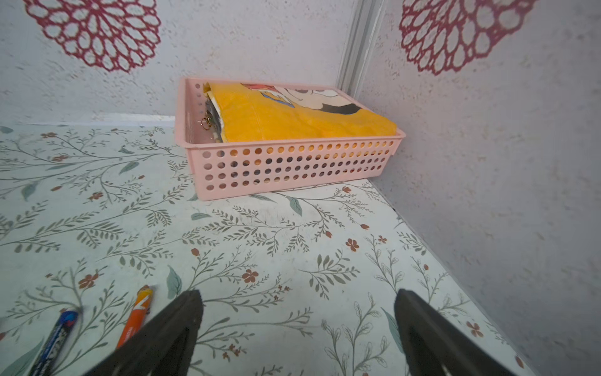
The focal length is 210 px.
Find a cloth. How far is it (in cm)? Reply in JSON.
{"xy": [292, 117], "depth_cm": 29.3}
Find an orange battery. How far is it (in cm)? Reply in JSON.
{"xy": [136, 317], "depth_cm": 16.4}
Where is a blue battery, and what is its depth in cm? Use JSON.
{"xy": [55, 338], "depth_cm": 14.6}
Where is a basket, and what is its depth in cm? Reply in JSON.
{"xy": [292, 165], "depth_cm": 29.3}
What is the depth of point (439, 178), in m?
0.326
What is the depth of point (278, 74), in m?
0.467
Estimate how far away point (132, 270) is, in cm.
19.8
